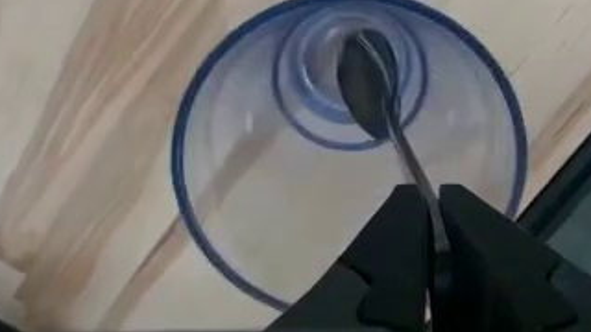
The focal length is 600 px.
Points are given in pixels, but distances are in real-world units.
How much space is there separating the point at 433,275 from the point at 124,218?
0.833ft

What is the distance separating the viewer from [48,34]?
288mm

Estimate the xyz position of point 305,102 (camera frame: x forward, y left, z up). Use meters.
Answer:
(0.309, -0.006, 0.033)

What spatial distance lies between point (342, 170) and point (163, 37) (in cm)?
11.2

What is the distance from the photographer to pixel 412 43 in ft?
0.923

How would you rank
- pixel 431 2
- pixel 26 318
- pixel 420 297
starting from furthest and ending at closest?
pixel 26 318, pixel 431 2, pixel 420 297

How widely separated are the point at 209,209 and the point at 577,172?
189mm

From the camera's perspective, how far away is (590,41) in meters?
0.269

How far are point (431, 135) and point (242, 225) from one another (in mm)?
109

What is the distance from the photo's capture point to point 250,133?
31.7 cm

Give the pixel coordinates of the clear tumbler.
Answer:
[348,163]

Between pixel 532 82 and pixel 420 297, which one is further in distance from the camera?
pixel 532 82

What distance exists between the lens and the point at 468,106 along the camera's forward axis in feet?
0.973

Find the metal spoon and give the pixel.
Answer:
[381, 113]

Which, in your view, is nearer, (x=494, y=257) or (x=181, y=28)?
(x=494, y=257)

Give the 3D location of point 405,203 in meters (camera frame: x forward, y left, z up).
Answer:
(0.094, -0.018, -0.006)

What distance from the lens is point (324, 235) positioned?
32.5cm

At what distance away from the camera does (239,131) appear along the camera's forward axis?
0.317m

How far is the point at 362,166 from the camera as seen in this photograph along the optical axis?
12.53 inches
